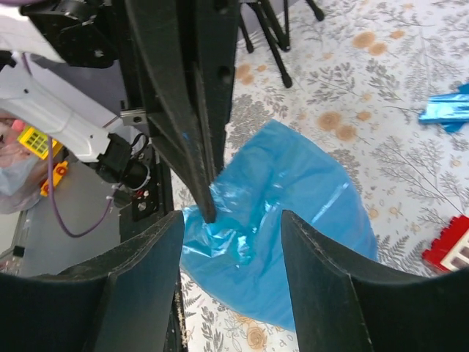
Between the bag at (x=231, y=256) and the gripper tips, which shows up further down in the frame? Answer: The bag at (x=231, y=256) is further down in the frame.
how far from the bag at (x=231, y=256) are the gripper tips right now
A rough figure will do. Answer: About 3cm from the bag at (x=231, y=256).
